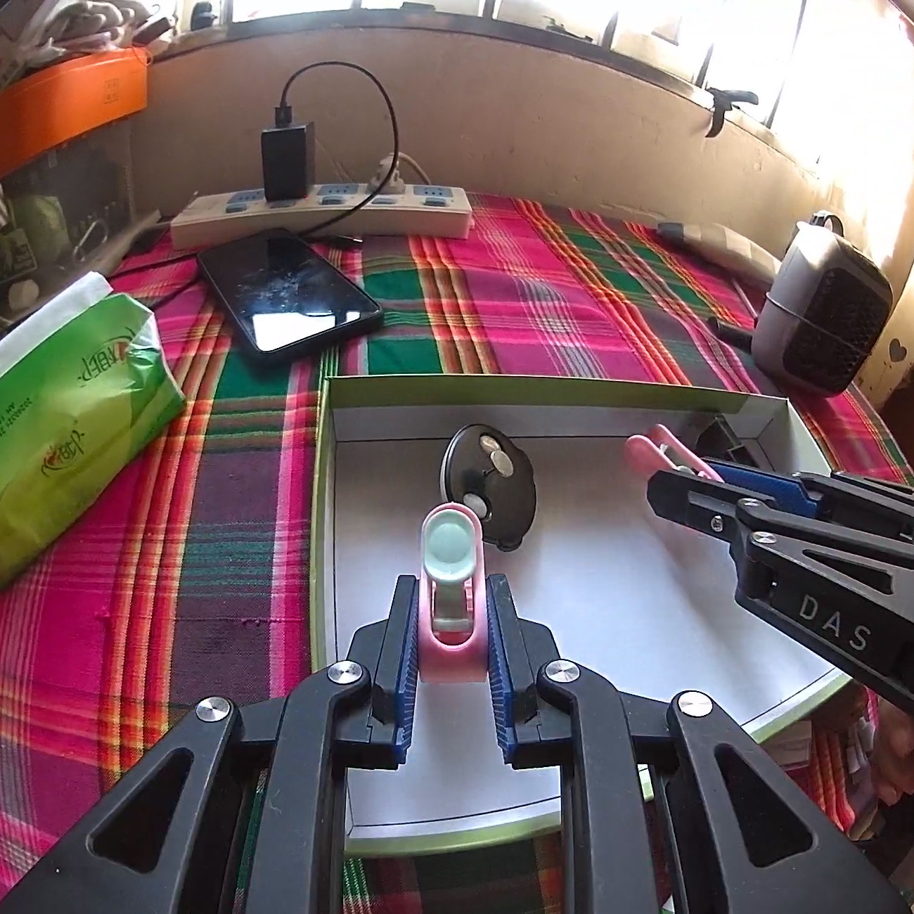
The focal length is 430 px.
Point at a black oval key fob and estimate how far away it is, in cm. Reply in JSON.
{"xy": [487, 474], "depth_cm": 14.4}
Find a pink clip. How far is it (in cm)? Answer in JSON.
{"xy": [452, 572], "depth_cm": 11.1}
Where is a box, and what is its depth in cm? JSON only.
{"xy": [632, 591], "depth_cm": 15.0}
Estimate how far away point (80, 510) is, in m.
0.131
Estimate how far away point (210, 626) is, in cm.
12.4
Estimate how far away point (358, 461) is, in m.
0.168
